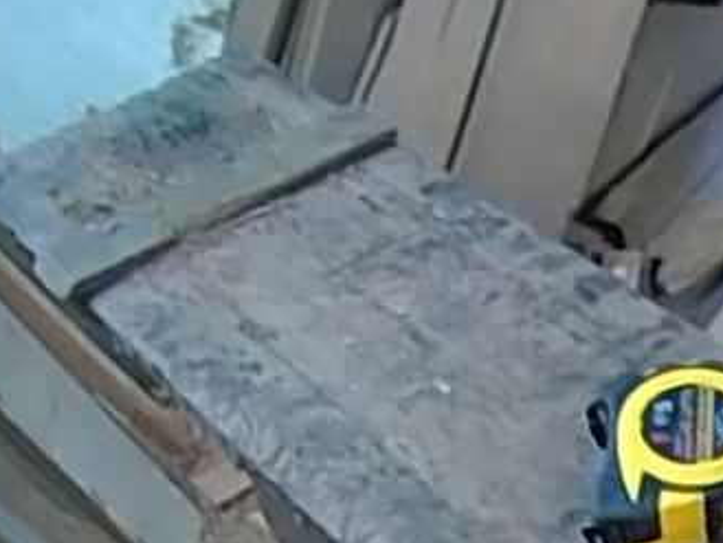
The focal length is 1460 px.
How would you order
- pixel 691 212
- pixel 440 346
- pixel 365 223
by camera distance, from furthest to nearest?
1. pixel 691 212
2. pixel 365 223
3. pixel 440 346

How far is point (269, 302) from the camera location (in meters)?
0.645

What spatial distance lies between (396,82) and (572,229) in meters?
0.220

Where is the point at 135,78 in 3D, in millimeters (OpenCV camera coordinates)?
(-213, -182, 1370)

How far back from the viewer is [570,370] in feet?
1.951

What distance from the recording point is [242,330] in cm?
63.3

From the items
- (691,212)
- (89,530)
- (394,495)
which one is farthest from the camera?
(691,212)

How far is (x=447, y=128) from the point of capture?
1366 millimetres

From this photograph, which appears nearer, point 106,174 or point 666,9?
point 106,174

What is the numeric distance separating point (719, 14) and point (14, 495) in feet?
2.582

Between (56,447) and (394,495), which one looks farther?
(56,447)

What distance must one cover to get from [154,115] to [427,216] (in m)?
0.172

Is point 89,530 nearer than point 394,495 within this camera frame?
No

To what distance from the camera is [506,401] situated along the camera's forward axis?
22.98 inches

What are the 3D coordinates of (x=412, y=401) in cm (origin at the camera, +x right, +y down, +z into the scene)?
(2.0, 5.3, 59.1)

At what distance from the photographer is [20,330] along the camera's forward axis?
43.39 inches

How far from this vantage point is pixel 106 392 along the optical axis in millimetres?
1154

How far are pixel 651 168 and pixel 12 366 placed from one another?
64.4 centimetres

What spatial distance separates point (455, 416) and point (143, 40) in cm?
86.4

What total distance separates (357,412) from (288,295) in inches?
3.21

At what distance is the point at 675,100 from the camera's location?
54.58 inches

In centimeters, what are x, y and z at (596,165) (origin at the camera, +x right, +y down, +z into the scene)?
(22.7, -10.2, 140.4)

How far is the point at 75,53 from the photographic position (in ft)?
4.346
